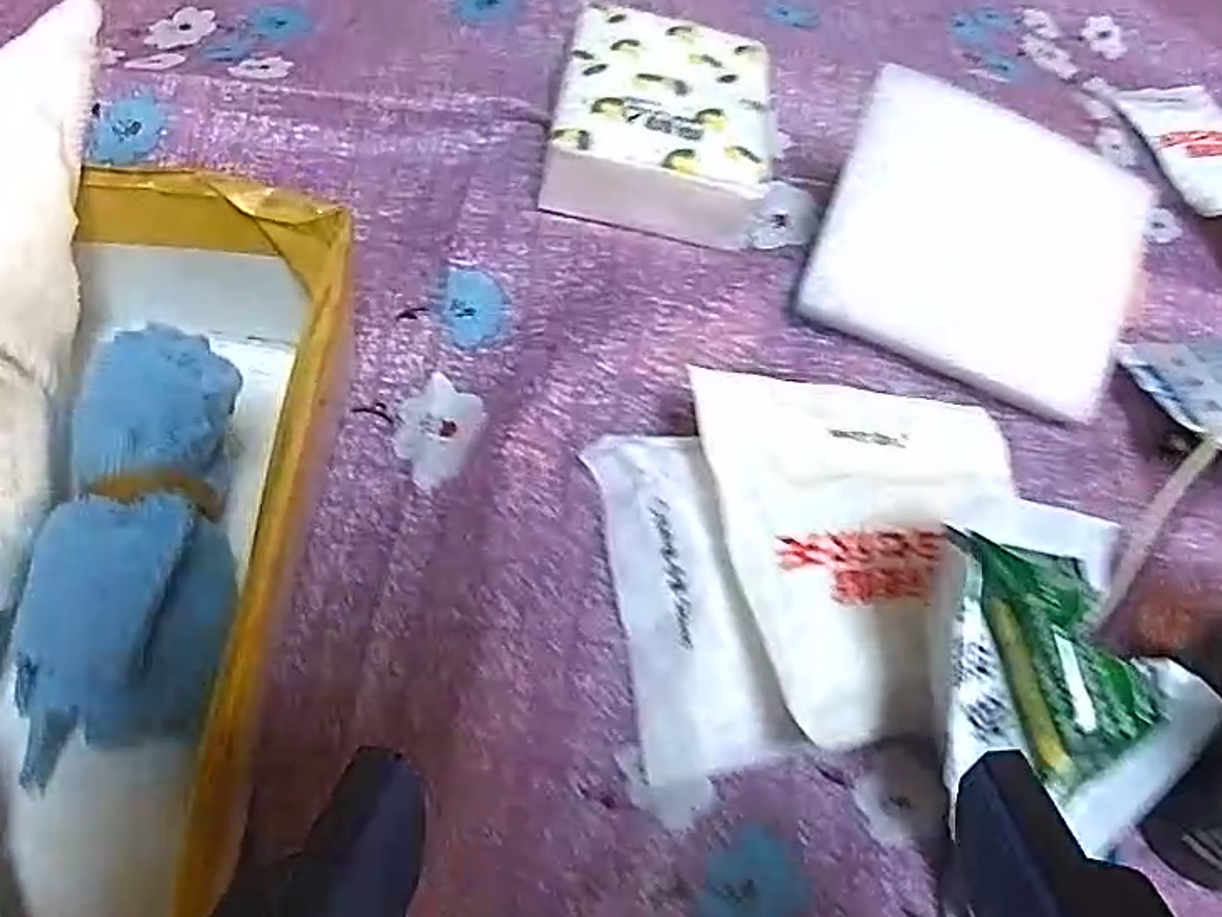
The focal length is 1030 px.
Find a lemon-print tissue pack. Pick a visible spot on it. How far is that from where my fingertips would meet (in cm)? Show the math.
Where the fingertips would meet: at (687, 763), depth ≈ 13.1 cm
Lemon-print tissue pack: at (663, 104), depth ≈ 24.5 cm
Forward = object depth - fingertip depth = 24.5 - 13.1 = 11.4 cm
Right of the fingertips ≈ -0.6 cm
Down from the fingertips ≈ -13.2 cm
Total distance = sqrt(forward^2 + right^2 + down^2) = sqrt(11.4^2 + (-0.6)^2 + (-13.2)^2) = 17.5 cm
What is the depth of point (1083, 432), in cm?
24.9
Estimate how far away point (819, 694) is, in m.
0.178
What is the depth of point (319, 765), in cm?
16.2
